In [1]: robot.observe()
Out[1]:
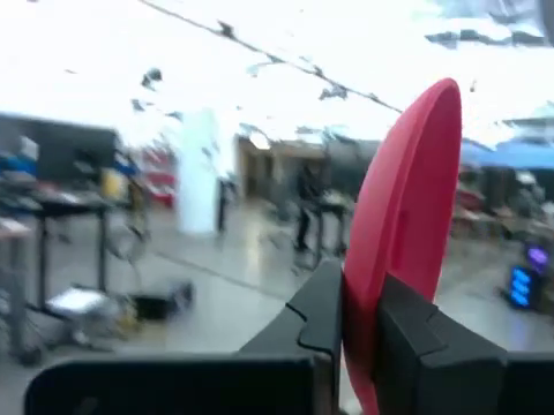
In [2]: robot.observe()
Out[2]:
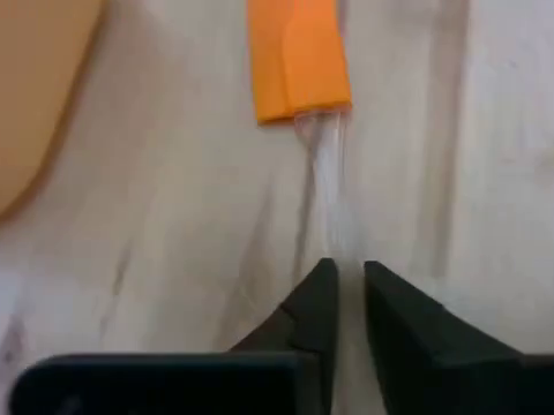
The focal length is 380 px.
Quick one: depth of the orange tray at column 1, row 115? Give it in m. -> 0.11 metres
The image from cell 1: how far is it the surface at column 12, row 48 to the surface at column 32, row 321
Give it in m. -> 2.93 metres
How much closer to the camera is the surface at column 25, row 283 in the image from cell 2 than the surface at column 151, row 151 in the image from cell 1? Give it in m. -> 5.00 metres
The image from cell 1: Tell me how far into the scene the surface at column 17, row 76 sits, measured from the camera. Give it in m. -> 4.13 metres
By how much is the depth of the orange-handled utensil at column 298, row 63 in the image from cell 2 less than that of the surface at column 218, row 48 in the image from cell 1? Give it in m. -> 4.89 metres
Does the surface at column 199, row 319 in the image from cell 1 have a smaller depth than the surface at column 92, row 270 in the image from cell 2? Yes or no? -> No
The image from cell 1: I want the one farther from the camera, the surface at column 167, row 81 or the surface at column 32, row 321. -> The surface at column 167, row 81
